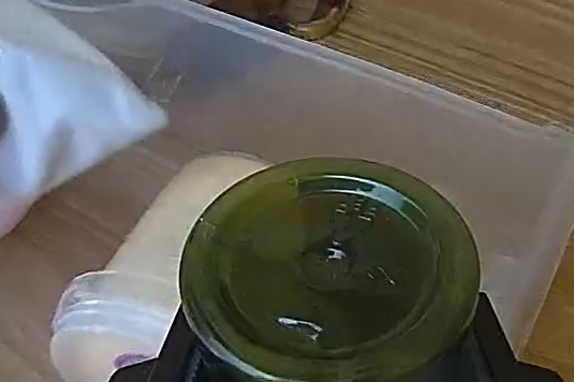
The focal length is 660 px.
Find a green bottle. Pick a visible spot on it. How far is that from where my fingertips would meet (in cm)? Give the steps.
Where the fingertips would meet: at (337, 331), depth ≈ 12.9 cm
Green bottle: at (320, 272), depth ≈ 10.0 cm
Ahead = object depth - fingertip depth = 10.0 - 12.9 = -2.9 cm
Right of the fingertips ≈ -0.3 cm
Down from the fingertips ≈ -1.8 cm
Straight-line distance = √(ahead² + right² + down²) = √((-2.9)² + (-0.3)² + (-1.8)²) = 3.4 cm
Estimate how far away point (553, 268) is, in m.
0.135
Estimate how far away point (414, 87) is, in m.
0.170
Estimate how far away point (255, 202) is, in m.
0.109
